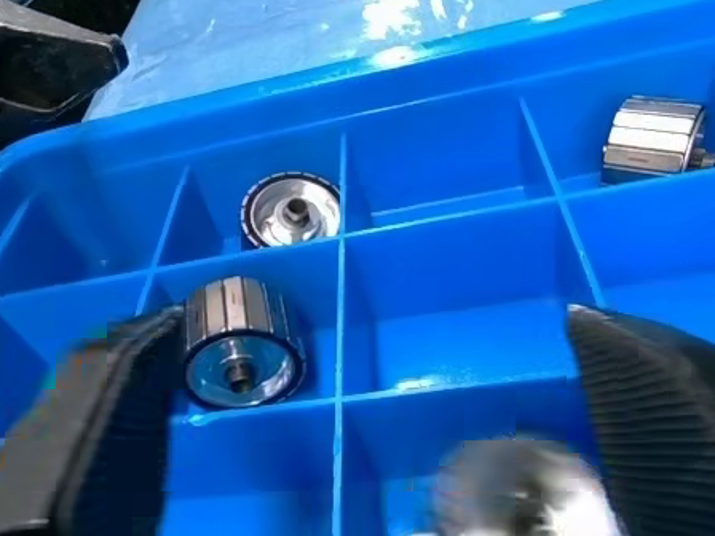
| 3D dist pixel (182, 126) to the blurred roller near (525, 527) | 14 cm |
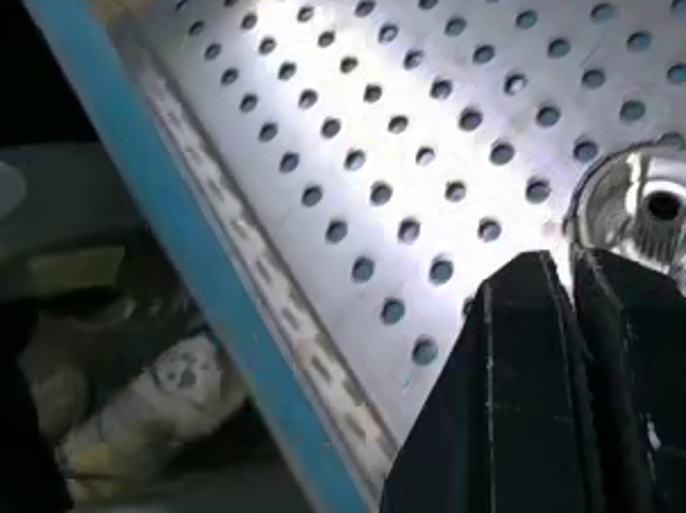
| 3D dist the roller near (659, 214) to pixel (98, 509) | 25 cm |
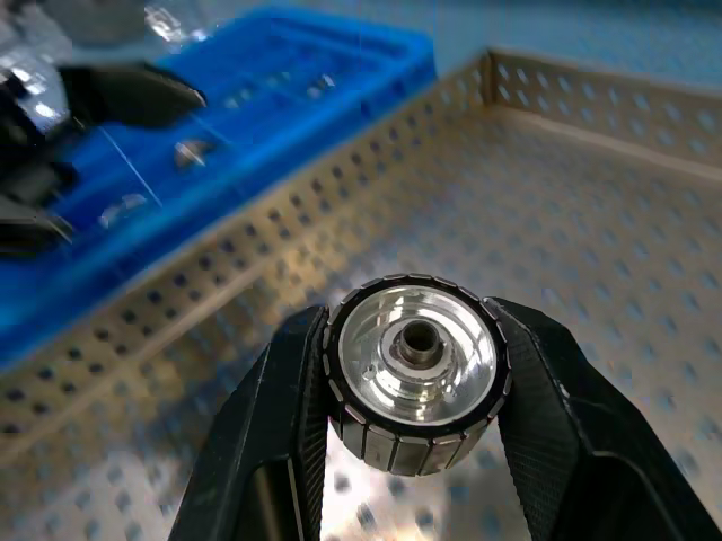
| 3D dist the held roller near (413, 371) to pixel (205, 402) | 15 cm |
